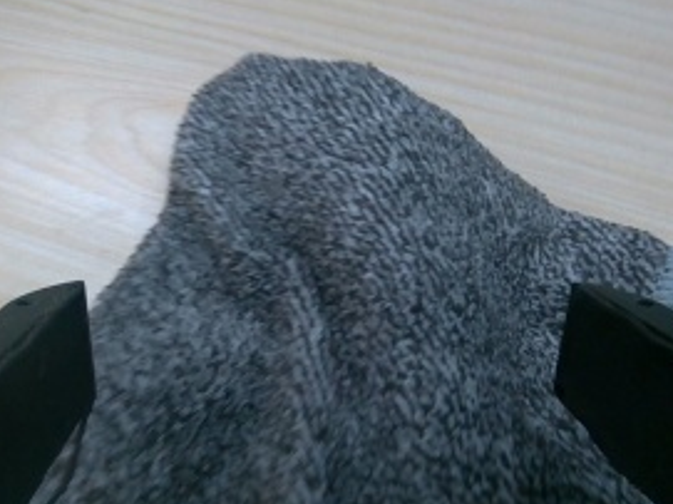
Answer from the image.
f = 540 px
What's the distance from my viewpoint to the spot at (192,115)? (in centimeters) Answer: ~14.4 cm
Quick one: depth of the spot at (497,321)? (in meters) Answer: ~0.114 m
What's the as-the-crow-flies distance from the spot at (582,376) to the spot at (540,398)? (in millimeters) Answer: ~18 mm
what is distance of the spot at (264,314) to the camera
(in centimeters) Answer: ~11.8 cm
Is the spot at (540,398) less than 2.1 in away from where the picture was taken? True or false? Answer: False
